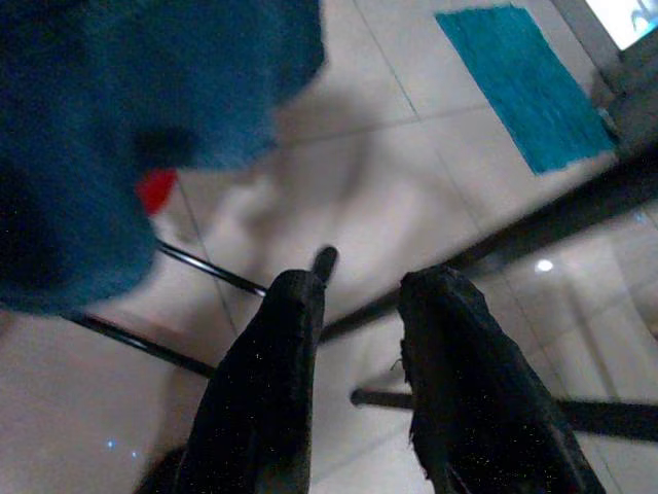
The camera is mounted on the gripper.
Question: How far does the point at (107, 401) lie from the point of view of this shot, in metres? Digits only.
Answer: 0.563

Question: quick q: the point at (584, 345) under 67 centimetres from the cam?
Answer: Nope.

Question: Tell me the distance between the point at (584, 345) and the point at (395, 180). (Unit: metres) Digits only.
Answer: 0.523

